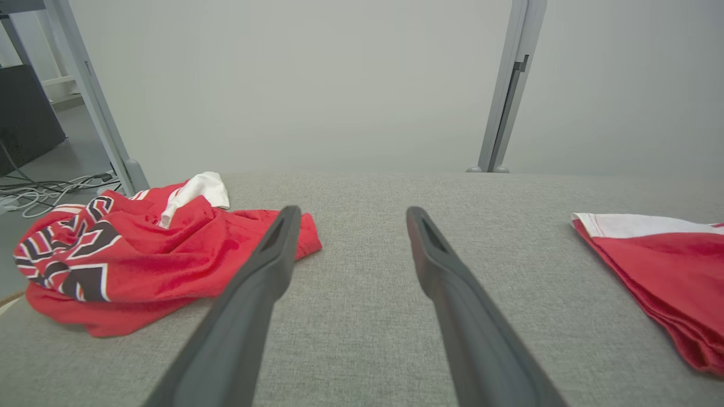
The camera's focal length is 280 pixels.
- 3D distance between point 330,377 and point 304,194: 231 millimetres
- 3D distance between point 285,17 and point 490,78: 452 millimetres
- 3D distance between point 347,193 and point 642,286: 287 millimetres
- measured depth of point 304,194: 360 millimetres
